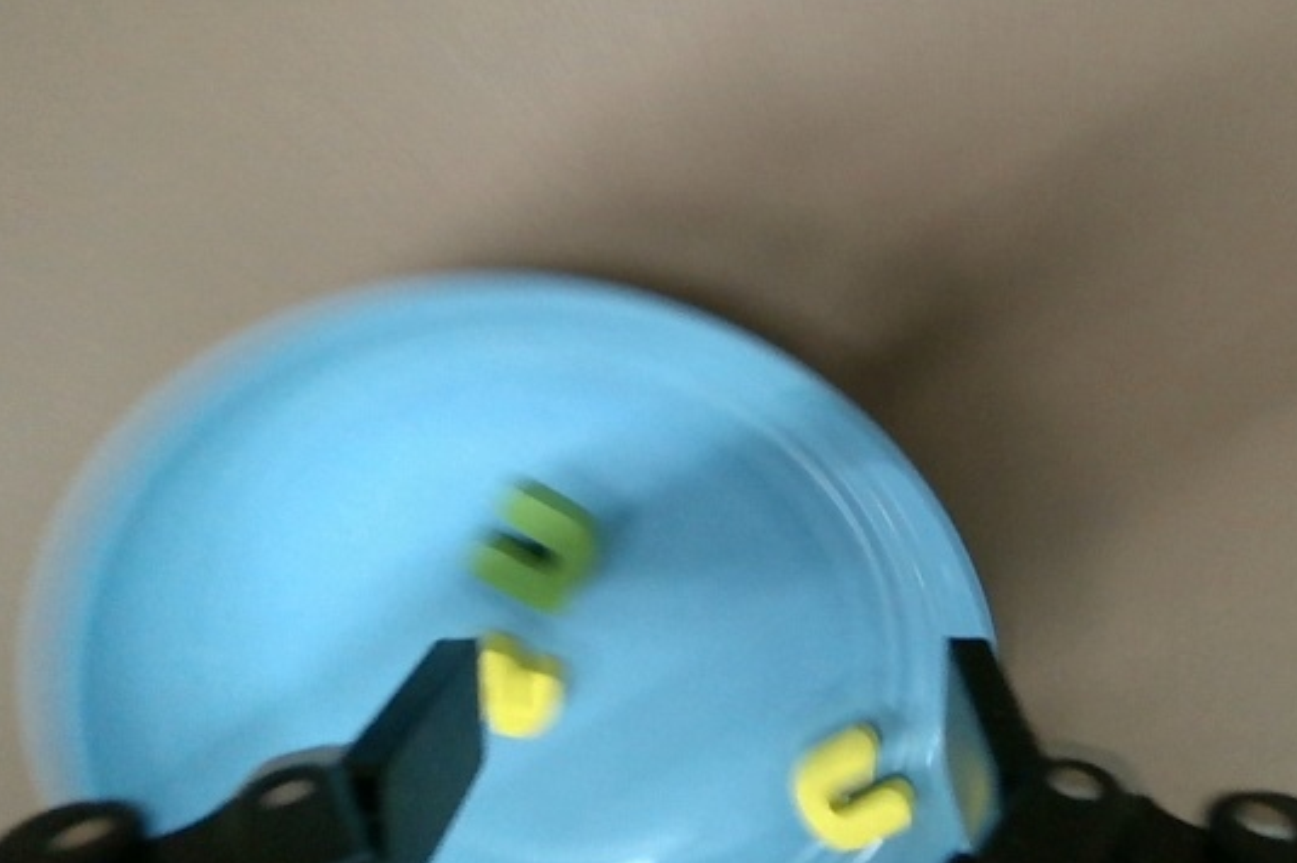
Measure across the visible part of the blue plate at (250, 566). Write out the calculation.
True size: about 20.3 cm
Opposite edges: (40, 580), (975, 580)
Apparent size = 975 - 40 = 935 px
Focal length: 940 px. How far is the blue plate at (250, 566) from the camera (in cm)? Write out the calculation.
Distance from the camera = focal length * true size / apparent size = 940 * 20.3 / 935 = 20.4 cm
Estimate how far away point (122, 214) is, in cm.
18.7
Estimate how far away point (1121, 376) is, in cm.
20.2
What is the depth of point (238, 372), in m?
0.181
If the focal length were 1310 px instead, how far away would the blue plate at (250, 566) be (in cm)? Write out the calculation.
Distance from the camera = focal length * true size / apparent size = 1310 * 20.3 / 935 = 28.4 cm
